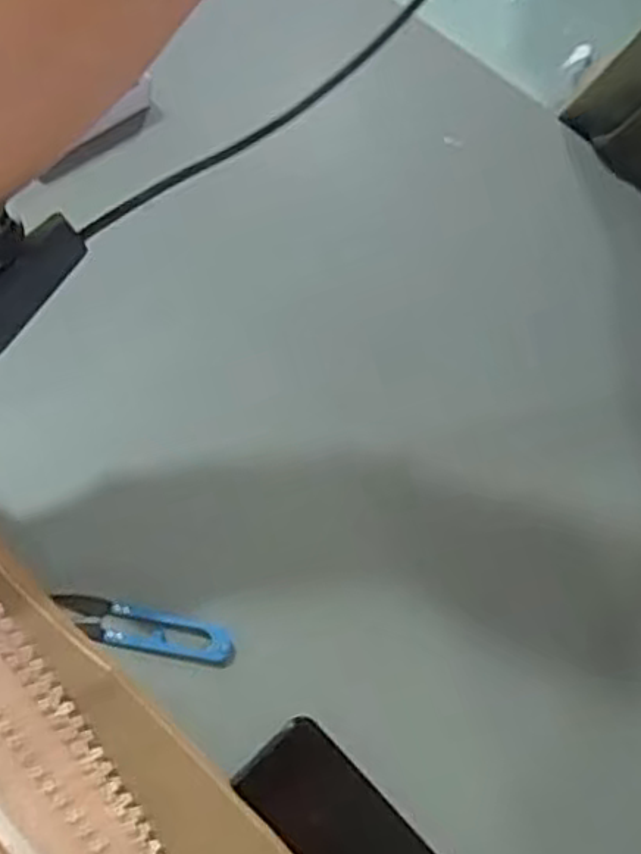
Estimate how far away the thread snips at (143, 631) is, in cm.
51.7
